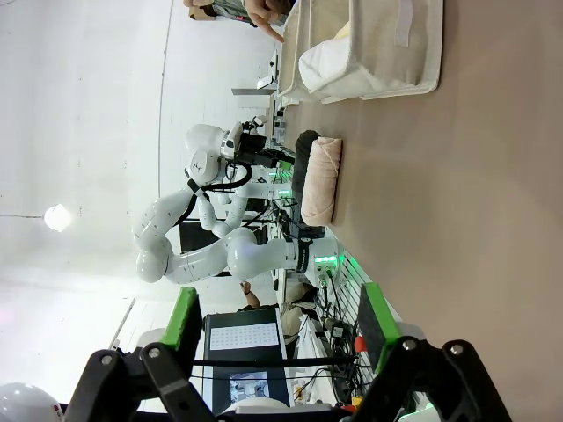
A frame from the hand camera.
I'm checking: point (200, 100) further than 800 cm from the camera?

No.

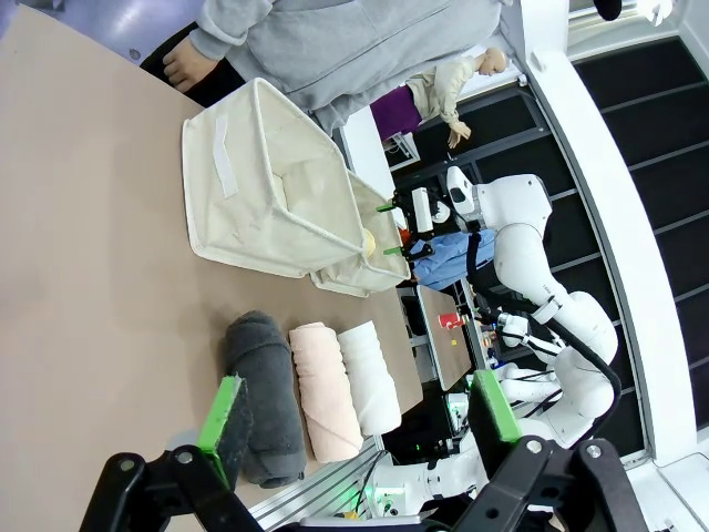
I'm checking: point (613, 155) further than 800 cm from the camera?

No.

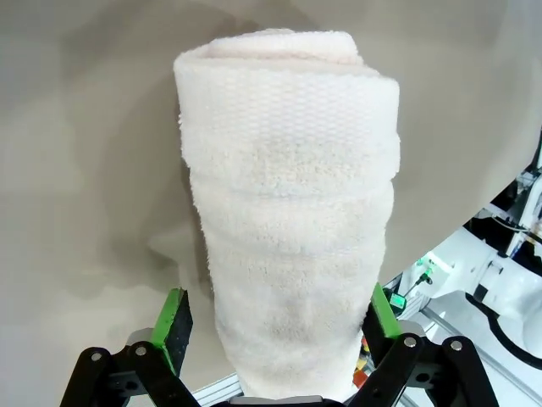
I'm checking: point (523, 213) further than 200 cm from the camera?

No.

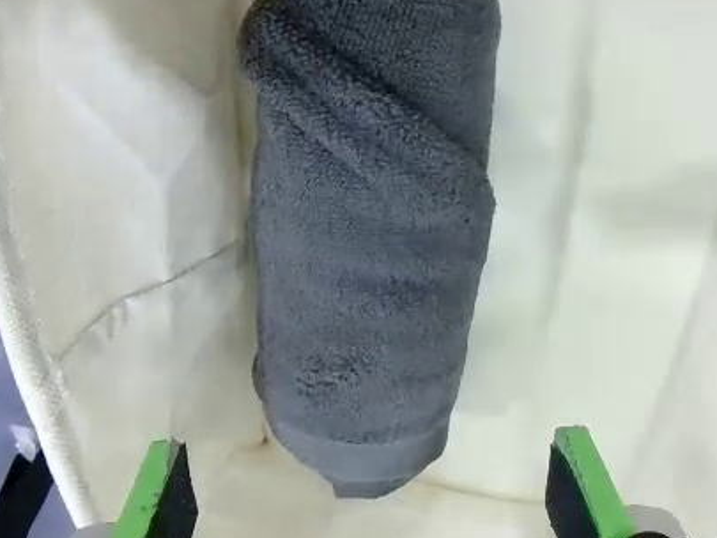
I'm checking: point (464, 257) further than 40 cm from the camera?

No.

